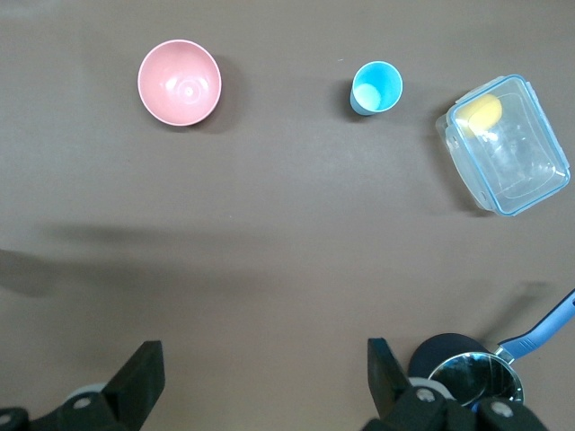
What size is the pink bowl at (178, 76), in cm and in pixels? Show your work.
Actual size: about 13.3 cm
Edges: (179, 39), (179, 125)
Size in the image = 125 - 39 = 86 px
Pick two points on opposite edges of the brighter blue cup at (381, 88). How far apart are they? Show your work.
Actual size: about 8.7 cm
Edges: (351, 88), (402, 88)
Size in the image = 402 - 351 = 51 px
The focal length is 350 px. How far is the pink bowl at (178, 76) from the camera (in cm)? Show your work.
Depth = focal length * actual size / size in the image = 350 * 13.3 / 86 = 54.1 cm
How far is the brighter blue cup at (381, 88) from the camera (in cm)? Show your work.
Depth = focal length * actual size / size in the image = 350 * 8.7 / 51 = 59.7 cm
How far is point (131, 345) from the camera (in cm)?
65.2
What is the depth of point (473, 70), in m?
0.601
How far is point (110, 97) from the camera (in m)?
0.603
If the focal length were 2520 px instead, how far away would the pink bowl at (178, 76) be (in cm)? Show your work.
Depth = focal length * actual size / size in the image = 2520 * 13.3 / 86 = 389.7 cm
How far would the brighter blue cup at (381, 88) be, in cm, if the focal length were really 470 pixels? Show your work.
Depth = focal length * actual size / size in the image = 470 * 8.7 / 51 = 80.2 cm
